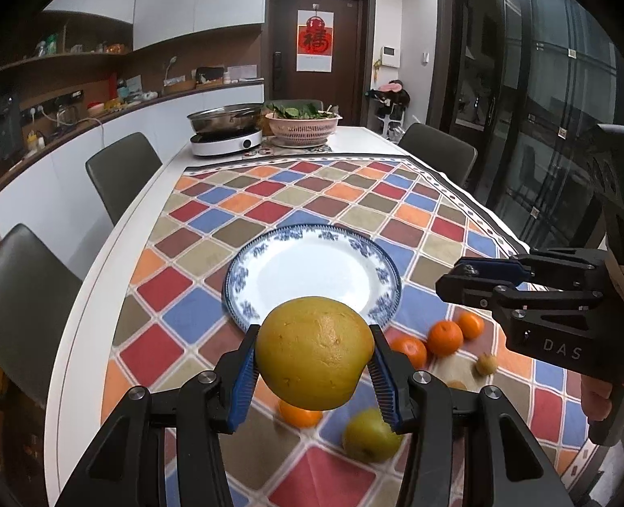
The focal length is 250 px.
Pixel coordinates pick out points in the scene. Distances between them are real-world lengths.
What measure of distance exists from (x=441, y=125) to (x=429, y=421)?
7.129 feet

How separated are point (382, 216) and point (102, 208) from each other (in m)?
1.243

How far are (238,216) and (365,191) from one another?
270 mm

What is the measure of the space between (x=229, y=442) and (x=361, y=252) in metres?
0.286

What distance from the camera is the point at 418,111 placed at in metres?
1.703

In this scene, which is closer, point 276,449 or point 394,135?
point 276,449

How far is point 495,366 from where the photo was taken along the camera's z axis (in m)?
0.193

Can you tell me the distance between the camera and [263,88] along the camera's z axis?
1557 millimetres

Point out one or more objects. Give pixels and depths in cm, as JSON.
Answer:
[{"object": "green apple", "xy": [372, 436], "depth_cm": 13.6}, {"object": "large yellow grapefruit", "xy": [315, 352], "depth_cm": 7.6}, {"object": "small brownish fruit", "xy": [486, 364], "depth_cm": 19.7}, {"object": "steel pot", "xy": [228, 129], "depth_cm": 67.3}, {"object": "blue-rimmed white plate", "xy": [252, 259], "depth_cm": 33.0}]

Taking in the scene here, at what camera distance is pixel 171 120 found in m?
1.487

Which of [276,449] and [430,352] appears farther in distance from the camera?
[430,352]

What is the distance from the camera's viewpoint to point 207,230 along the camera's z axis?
39.9 cm

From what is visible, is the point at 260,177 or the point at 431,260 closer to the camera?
the point at 431,260

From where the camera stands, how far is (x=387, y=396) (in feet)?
0.236

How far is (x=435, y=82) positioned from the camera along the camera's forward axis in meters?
1.393

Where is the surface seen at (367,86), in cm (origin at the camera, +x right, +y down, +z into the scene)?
(50.3, -156.2, 189.6)

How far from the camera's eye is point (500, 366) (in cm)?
20.9

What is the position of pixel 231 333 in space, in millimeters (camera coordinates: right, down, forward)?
(-88, 86, 251)
